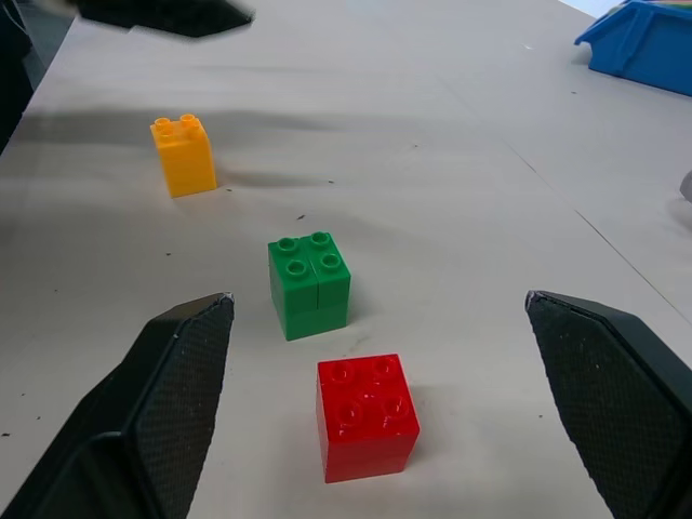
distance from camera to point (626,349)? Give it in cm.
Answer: 6.8 cm
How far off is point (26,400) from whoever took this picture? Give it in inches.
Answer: 5.4 in
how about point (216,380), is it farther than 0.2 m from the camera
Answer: no
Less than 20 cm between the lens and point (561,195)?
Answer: no
